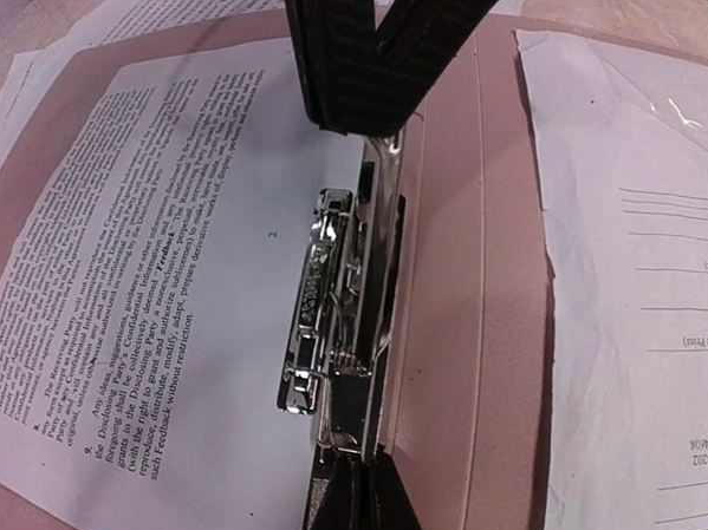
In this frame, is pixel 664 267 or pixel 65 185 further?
pixel 65 185

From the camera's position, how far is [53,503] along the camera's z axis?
0.327 ft

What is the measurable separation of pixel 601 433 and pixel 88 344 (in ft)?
0.53

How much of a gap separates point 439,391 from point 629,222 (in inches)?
3.28

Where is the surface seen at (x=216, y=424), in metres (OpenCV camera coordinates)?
(-0.038, 0.045, 0.107)

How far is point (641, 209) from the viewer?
0.385 ft

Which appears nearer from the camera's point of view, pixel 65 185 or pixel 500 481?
pixel 500 481

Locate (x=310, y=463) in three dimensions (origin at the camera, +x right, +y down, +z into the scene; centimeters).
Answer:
(-1.1, 5.1, 9.9)

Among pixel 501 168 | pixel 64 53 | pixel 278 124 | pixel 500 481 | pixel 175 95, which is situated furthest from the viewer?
pixel 64 53

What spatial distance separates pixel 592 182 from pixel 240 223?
0.393ft

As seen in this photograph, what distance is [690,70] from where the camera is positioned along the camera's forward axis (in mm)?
145

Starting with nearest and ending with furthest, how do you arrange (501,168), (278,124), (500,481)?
(500,481)
(501,168)
(278,124)

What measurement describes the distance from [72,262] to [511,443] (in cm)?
16.5

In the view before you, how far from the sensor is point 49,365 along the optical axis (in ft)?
0.40

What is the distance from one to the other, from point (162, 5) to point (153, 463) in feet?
0.91

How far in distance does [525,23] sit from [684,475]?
0.20m

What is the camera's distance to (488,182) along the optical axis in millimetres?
130

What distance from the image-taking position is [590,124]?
135mm

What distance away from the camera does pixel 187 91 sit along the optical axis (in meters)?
0.17

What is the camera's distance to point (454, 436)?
9.8 centimetres

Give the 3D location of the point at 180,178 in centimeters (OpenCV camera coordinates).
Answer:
(-6.6, -3.3, 14.8)

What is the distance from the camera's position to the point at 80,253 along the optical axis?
0.14 m

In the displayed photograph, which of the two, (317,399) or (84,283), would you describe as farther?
(84,283)
